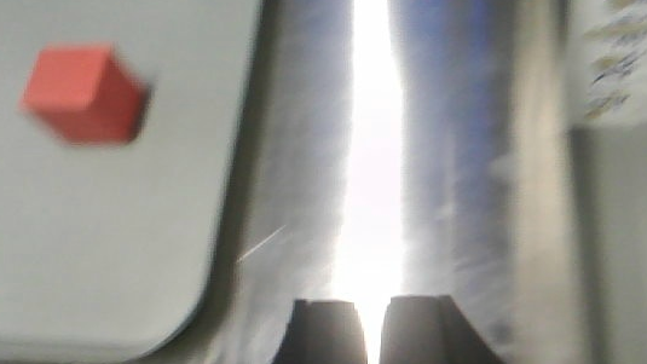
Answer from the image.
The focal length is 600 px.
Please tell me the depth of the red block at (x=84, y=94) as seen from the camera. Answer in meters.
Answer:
About 0.278 meters.
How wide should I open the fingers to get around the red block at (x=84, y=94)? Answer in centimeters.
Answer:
I'd put it at 5.8 centimeters.
